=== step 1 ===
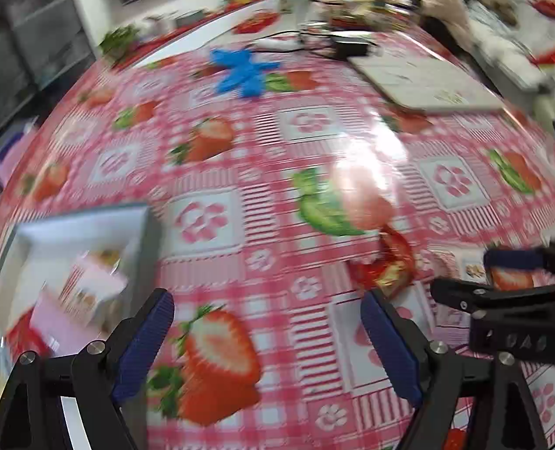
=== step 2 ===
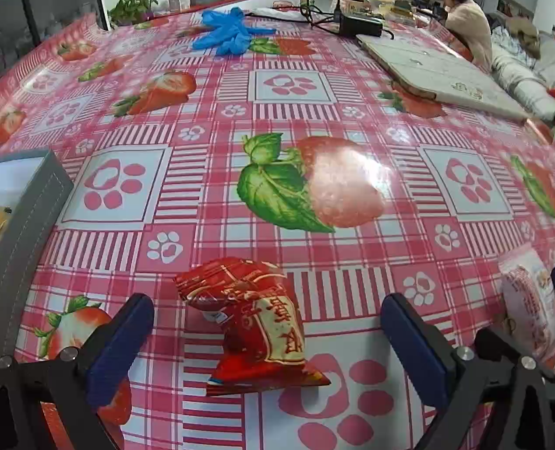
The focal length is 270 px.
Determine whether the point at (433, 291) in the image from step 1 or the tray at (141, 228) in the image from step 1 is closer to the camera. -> point at (433, 291) in the image from step 1
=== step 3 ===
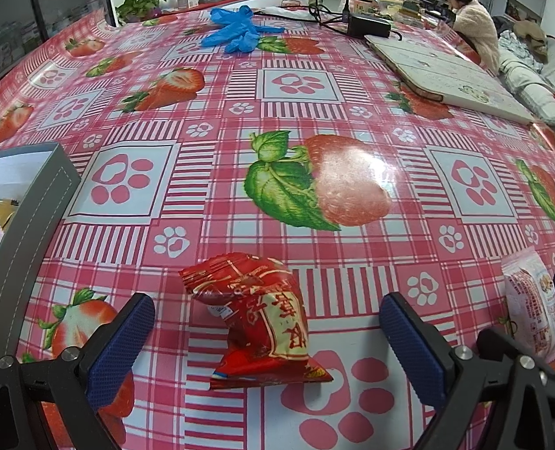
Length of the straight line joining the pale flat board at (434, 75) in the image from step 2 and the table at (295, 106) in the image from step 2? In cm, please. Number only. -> 21.0
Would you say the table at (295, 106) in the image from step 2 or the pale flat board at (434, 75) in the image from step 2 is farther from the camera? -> pale flat board
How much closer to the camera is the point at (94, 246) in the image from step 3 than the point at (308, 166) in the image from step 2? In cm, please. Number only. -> 3.6
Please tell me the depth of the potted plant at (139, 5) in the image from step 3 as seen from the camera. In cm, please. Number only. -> 117.7
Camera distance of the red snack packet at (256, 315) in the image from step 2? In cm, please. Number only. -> 8.3
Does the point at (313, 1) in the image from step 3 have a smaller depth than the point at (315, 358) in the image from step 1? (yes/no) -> no
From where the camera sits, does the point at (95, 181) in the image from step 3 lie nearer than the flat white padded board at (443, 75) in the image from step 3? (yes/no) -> yes
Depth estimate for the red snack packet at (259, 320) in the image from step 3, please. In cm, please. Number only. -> 8.3
